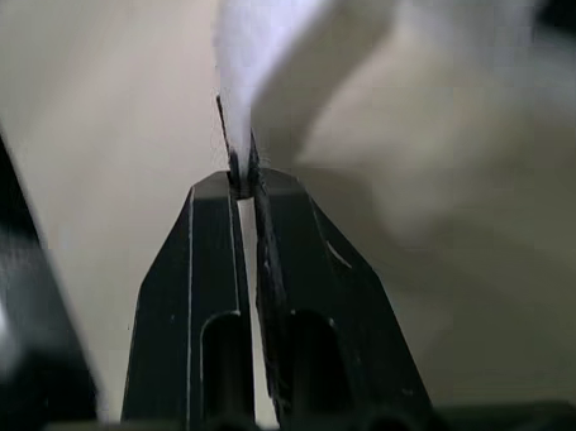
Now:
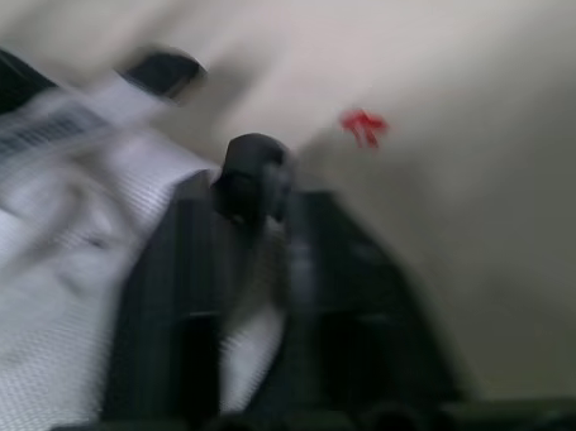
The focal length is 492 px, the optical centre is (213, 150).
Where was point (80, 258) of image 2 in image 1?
out of view
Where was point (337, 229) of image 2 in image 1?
on the gripper
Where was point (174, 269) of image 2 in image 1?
on the gripper
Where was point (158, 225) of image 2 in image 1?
on the gripper
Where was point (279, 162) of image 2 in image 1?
on the gripper
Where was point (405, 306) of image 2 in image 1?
on the gripper
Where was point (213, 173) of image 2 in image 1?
on the gripper
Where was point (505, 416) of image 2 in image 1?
on the gripper
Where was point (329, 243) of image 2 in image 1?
on the gripper
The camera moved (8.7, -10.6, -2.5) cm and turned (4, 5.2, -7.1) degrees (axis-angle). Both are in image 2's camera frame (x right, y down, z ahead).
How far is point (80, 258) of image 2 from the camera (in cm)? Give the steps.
Match in image 1: out of view, so can't triangulate
Estimated depth ≈ 10.4 cm
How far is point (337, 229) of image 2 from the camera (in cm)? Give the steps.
Match in image 1: it moves with the camera, so can't triangulate
Estimated depth ≈ 8.1 cm
